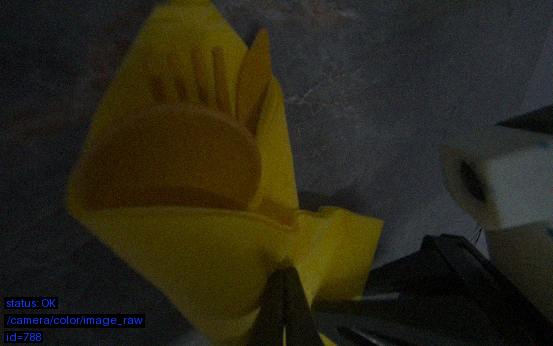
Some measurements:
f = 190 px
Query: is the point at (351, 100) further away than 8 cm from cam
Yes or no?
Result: yes
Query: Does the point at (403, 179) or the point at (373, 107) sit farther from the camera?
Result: the point at (403, 179)
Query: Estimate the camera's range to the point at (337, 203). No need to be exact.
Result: 12 cm
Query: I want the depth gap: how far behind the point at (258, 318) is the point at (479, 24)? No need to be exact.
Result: 10 cm
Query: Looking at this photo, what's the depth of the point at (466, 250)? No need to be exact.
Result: 12 cm
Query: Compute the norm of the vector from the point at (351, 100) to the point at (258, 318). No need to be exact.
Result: 10 cm
